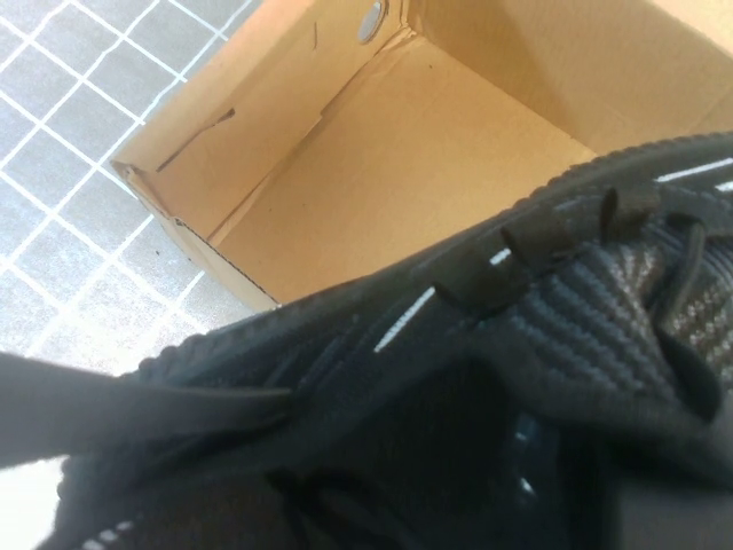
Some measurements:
> From this vantage point, how far off is the point at (581, 30)? (Unit: meters) Reply in plain English.
Somewhere near 0.343 m.
> Less than 0.2 m from the camera: is that where the point at (30, 220) is?
No.
> How far from the camera would you say the point at (594, 108) is? (Unit: meters) Reply in plain English.
Around 0.383 m.
> What's the z-distance of the point at (615, 63) from the camera? (Unit: meters) Reply in plain English.
About 0.345 m from the camera.
> What is the direct line distance between the point at (30, 220) and the point at (318, 76)? (Unit: meters) Reply in plain English.
Straight line: 0.197 m.
